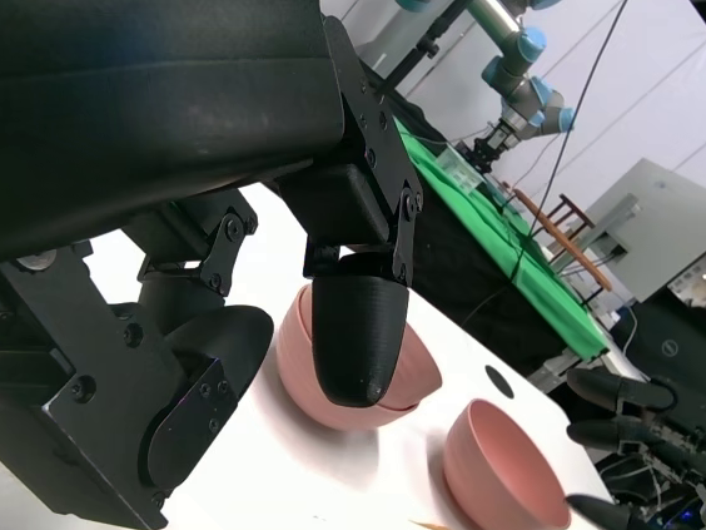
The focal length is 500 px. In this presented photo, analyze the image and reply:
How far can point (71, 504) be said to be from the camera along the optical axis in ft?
0.274

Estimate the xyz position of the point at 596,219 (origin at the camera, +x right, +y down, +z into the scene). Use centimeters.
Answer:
(85.8, -15.8, 174.1)

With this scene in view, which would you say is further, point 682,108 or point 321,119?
point 682,108

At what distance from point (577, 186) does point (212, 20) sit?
92.27 inches

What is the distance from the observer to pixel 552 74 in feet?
6.595

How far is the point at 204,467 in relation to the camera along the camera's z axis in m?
0.259

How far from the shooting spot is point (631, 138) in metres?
2.087

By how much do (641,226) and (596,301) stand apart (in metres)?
0.283

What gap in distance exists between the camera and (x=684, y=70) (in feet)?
6.534

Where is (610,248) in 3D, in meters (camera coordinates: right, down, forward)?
(0.848, -0.053, 1.626)

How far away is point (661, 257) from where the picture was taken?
4.760ft

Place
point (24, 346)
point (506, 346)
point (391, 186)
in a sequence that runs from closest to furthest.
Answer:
point (24, 346)
point (391, 186)
point (506, 346)

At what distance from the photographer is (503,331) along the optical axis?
114.1 cm

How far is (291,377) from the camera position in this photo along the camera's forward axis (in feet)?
1.049

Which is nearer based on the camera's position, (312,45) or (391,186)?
(312,45)

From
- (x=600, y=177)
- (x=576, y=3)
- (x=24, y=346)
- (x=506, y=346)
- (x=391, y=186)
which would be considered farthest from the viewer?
(x=600, y=177)

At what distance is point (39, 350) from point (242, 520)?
8.54 inches

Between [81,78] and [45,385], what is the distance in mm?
45

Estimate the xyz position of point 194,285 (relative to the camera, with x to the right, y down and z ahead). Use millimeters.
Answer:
(-43, 6, 136)

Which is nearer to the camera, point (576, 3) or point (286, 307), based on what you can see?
point (286, 307)

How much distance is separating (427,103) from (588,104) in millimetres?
712

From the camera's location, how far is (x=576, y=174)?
2.143 meters

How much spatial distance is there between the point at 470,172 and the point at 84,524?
1079 millimetres
